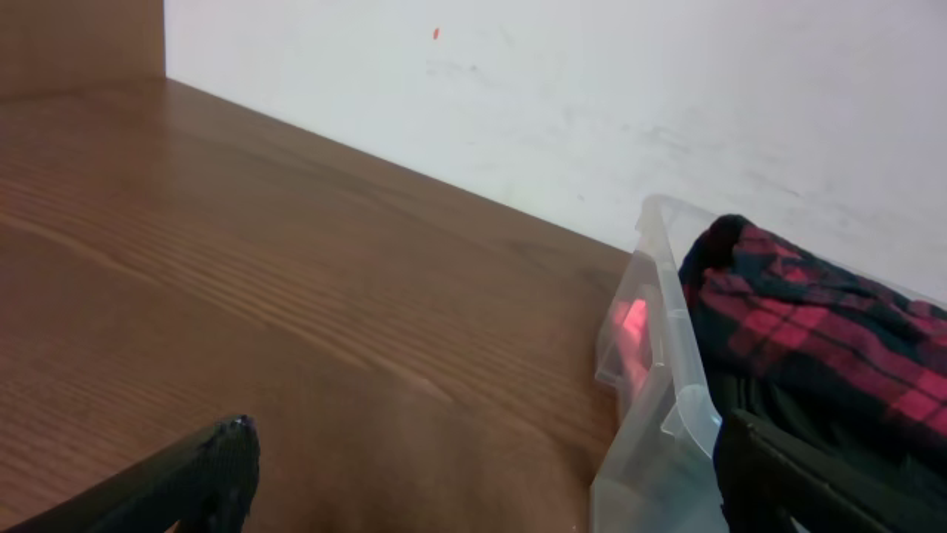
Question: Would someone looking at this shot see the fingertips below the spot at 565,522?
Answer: no

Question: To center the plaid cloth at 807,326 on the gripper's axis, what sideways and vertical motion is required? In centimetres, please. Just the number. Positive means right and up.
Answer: (+18, -7)

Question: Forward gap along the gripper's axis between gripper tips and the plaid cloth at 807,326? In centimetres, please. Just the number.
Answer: 15

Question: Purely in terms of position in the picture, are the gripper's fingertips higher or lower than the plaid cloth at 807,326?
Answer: lower

